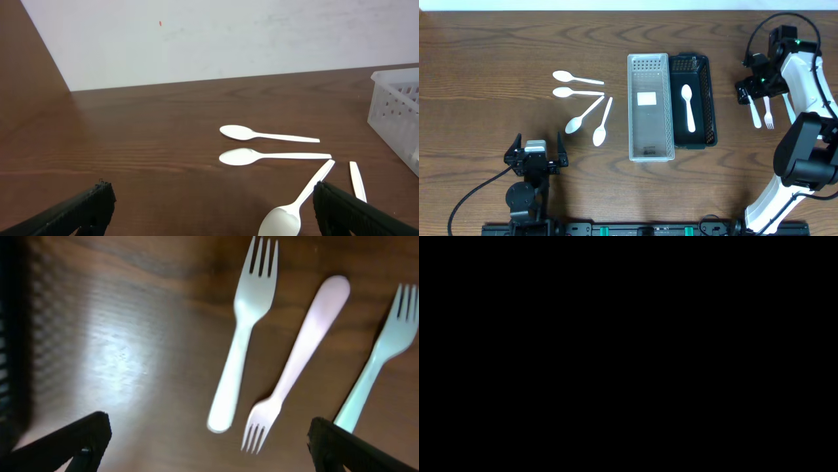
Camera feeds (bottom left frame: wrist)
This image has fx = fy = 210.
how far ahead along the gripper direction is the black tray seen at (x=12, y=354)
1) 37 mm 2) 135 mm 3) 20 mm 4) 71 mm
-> 4)
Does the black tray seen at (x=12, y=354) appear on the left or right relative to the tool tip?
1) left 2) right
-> 1)
